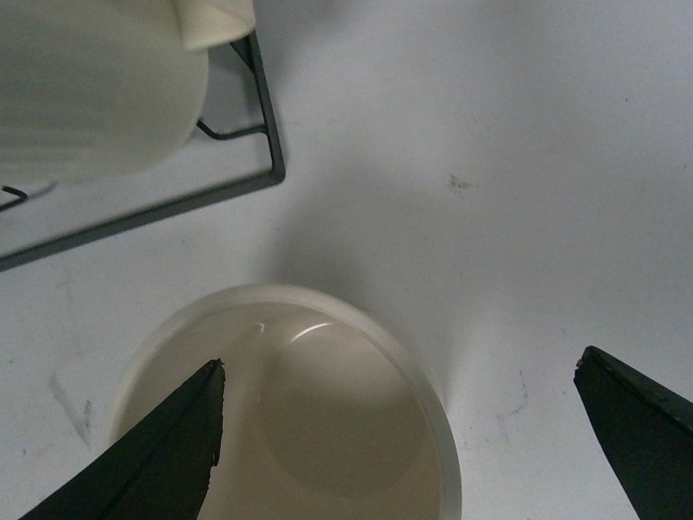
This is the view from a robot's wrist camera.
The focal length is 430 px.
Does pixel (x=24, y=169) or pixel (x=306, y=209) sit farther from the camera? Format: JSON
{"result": "pixel (x=306, y=209)"}
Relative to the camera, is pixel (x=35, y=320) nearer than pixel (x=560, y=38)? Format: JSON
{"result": false}
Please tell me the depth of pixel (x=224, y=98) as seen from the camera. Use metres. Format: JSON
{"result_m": 0.211}
